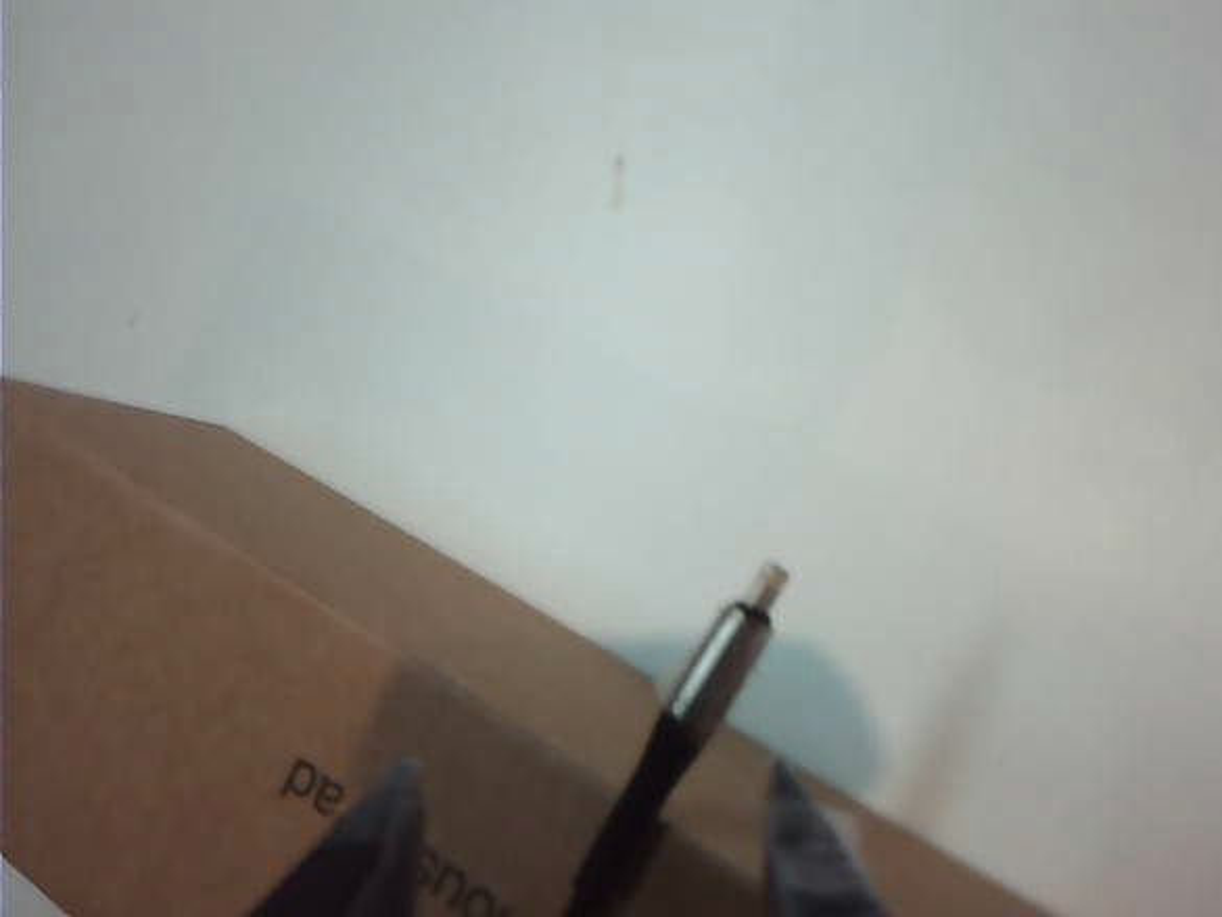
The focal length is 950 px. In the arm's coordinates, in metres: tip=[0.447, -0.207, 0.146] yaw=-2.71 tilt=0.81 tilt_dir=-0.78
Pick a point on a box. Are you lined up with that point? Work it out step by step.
Box: pixel (230, 644)
Going straight down, the gripper lands at: (703, 762)
Error right in the picture ≈ -0.080 m
Error up in the picture ≈ 0.014 m
Picture right, in the arm's axes = (cos(yaw), sin(yaw)) = (cos(-2.71), sin(-2.71)) = (-0.908, -0.418)
Picture up, in the arm's axes = (-sin(yaw), cos(yaw)) = (0.418, -0.908)
Move = error right · picture right + error up · picture up = -0.080 · (-0.908, -0.418) + 0.014 · (0.418, -0.908) = (0.078, 0.021) m
New position = tip + move = (0.447, -0.207) + (0.078, 0.021) = (0.525, -0.186) m
Length of the move = √(0.078² + 0.021²) = 0.081 m
Lined up (within 0.02 m)? 0.081 ≥ 0.02, so no
